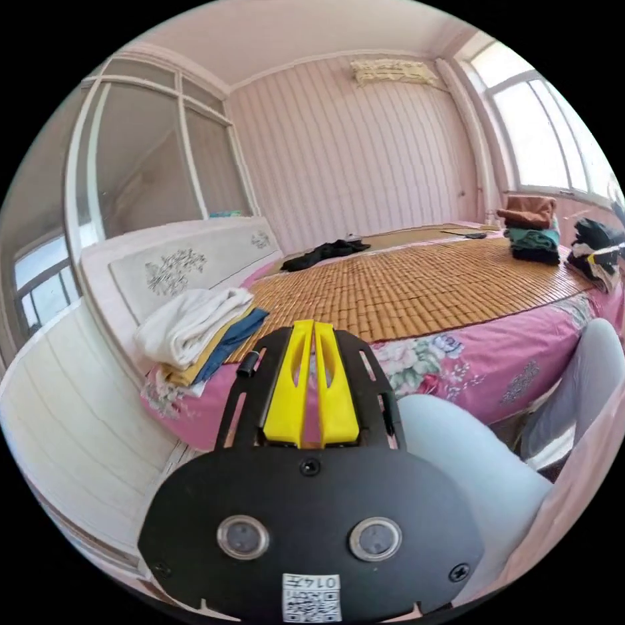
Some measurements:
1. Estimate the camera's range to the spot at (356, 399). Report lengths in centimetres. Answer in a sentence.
In this image, the depth of the spot at (356, 399) is roughly 7.1 centimetres.
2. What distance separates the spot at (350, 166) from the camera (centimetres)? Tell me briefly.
The spot at (350, 166) sits 181.6 centimetres from the camera.
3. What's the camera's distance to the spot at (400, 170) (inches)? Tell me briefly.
The spot at (400, 170) is at a depth of 67.4 inches.
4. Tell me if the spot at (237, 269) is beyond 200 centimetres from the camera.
no
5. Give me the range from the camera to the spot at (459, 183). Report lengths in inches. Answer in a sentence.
In camera coordinates, the spot at (459, 183) has a depth of 61.7 inches.
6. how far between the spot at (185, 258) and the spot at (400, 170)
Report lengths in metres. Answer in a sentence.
The segment joining the spot at (185, 258) and the spot at (400, 170) has a length of 2.393 metres.
